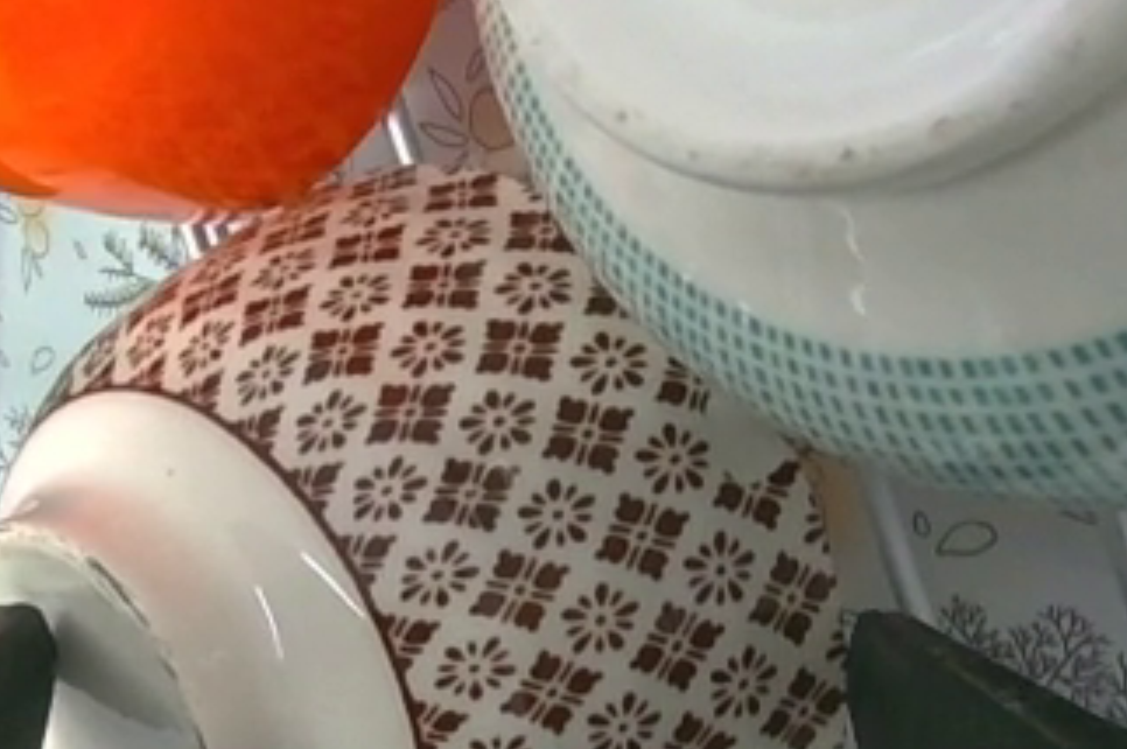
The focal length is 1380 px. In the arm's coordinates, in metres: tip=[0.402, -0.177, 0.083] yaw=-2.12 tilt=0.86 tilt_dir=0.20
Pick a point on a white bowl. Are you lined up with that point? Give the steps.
White bowl: pixel (1051, 43)
Going straight down, the gripper lands at: (446, 644)
Gap right in the image ≈ 0.064 m
Gap up in the image ≈ 0.062 m
Image right, in the arm's axes = (cos(yaw), sin(yaw)) = (cos(-2.12), sin(-2.12)) = (-0.522, -0.853)
Image up, in the arm's axes = (-sin(yaw), cos(yaw)) = (0.853, -0.522)
Move = gap right * image right + gap up * image up = 0.064 * (-0.522, -0.853) + 0.062 * (0.853, -0.522) = (0.019, -0.087) m
New position = tip + move = (0.402, -0.177) + (0.019, -0.087) = (0.421, -0.264) m
Length of the move = sqrt(0.019^2 + (-0.087)^2) = 0.089 m
Lined up (within 0.02 m)? 0.089 >= 0.02, so no
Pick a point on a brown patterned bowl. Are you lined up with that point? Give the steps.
Brown patterned bowl: pixel (442, 607)
Going straight down, the gripper lands at: (446, 644)
Gap right in the image ≈ 0.013 m
Gap up in the image ≈ 0.013 m
Image right, in the arm's axes = (cos(yaw), sin(yaw)) = (cos(-2.12), sin(-2.12)) = (-0.522, -0.853)
Image up, in the arm's axes = (-sin(yaw), cos(yaw)) = (0.853, -0.522)
Move = gap right * image right + gap up * image up = 0.013 * (-0.522, -0.853) + 0.013 * (0.853, -0.522) = (0.004, -0.018) m
New position = tip + move = (0.402, -0.177) + (0.004, -0.018) = (0.406, -0.195) m
Length of the move = sqrt(0.004^2 + (-0.018)^2) = 0.018 m
Lined up (within 0.02 m)? 0.018 < 0.02, so yes
